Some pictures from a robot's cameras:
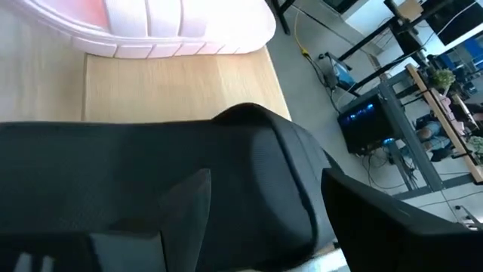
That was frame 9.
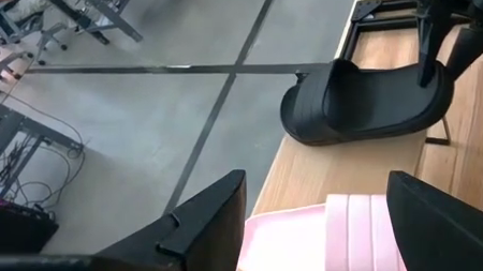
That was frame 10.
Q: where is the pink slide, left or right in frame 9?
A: Left
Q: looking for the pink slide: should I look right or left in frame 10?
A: Right
